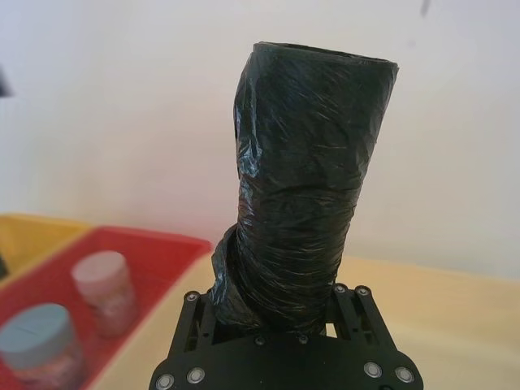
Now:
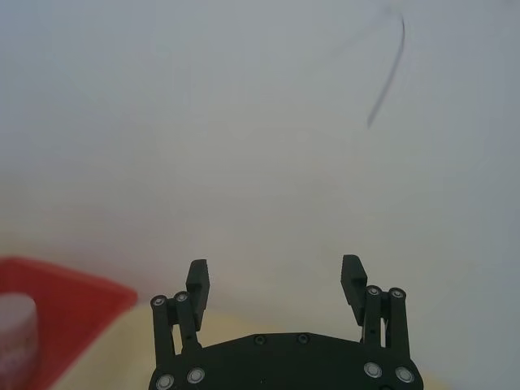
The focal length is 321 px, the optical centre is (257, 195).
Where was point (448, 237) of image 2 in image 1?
out of view
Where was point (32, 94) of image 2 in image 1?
[127, 116]
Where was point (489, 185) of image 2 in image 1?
out of view
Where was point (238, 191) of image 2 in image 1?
hidden
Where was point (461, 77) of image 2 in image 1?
out of view
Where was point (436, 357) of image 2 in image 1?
out of view
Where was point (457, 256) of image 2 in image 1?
out of view
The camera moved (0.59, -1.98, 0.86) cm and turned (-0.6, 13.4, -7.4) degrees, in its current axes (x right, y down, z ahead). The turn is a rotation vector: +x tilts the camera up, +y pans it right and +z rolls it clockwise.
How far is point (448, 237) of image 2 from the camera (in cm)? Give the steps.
Match in image 1: out of view, so can't triangulate
Depth by eye ≈ 29.2 cm
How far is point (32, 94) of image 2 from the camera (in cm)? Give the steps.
Match in image 1: (127, 116)
Lens distortion: small
With the camera's turn undone = (127, 116) rotated by (0.6, -13.4, 7.4) degrees = (42, 78)
Parallax in y = 78 − 94 = -16 px
Pixels from centre = 78 − 195 = -117 px
Depth = (focal length × move down − pixels from centre × move ahead) ÷ parallax = (321 × (-1.98) − (-117) × 0.86) ÷ (-16) = (-635.58 − (-100.62)) ÷ (-16) = -534.96 ÷ (-16) = 33.4 cm
